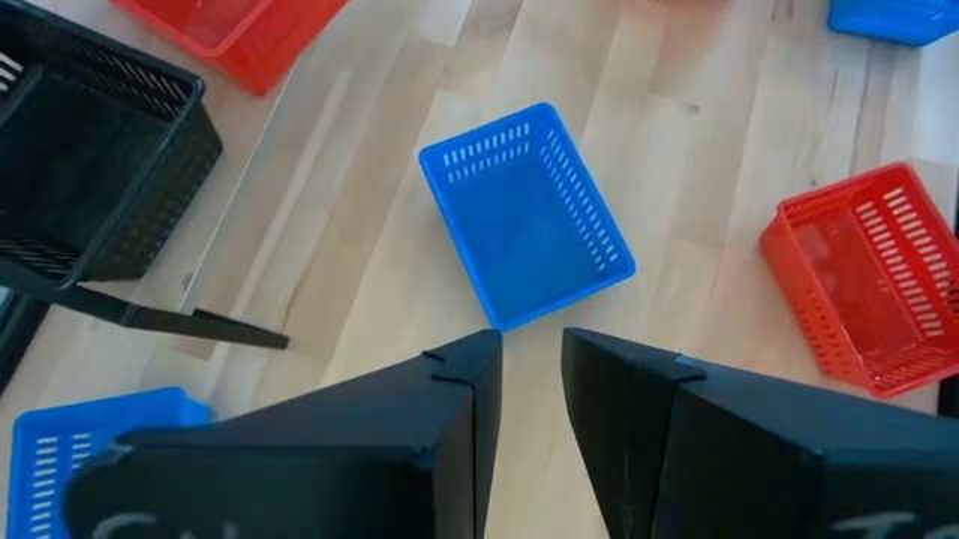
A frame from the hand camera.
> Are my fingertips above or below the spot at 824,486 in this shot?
above
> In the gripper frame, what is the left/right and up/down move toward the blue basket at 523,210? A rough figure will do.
right 0.02 metres, down 0.04 metres
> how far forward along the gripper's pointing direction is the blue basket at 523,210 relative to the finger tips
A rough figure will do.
about 0.33 metres
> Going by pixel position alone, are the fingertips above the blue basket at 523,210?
no
